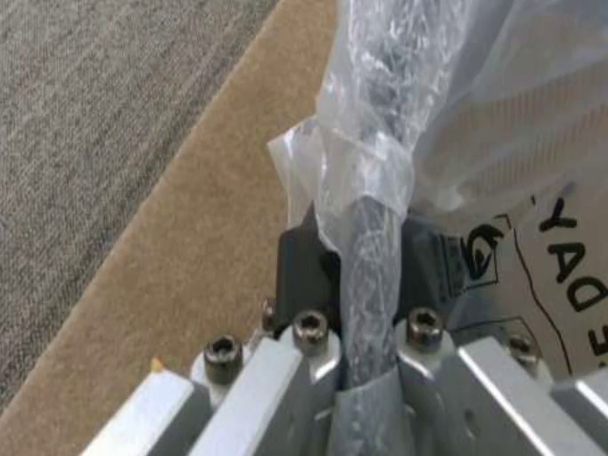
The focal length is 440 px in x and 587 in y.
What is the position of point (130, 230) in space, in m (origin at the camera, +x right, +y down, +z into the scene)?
(-0.164, 0.001, 0.412)

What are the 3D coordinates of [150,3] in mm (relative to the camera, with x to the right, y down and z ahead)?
(-187, -207, 529)

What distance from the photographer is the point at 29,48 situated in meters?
0.49

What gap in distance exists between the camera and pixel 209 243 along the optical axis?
0.41m

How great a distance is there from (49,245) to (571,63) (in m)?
0.42

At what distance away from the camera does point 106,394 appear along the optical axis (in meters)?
0.35

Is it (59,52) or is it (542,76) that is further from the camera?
(59,52)

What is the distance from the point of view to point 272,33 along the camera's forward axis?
515mm

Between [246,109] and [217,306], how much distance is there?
0.17 m

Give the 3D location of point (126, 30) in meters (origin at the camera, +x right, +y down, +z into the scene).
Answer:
(-0.209, -0.175, 0.510)

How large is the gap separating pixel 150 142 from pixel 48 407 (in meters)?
0.21

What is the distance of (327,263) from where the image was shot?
0.12 meters

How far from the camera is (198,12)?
0.53m

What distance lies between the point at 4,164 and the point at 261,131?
261 millimetres

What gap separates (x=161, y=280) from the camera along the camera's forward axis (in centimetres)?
39.5

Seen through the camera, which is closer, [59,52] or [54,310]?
[54,310]

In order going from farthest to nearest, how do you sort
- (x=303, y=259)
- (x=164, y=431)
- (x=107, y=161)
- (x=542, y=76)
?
(x=107, y=161), (x=542, y=76), (x=303, y=259), (x=164, y=431)

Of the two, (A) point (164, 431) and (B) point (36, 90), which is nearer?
(A) point (164, 431)

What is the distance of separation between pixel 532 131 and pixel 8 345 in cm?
41.1

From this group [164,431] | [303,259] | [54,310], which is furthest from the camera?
[54,310]

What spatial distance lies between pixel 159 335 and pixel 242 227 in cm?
10.6

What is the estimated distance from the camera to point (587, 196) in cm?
20.1

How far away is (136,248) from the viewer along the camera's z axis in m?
0.41
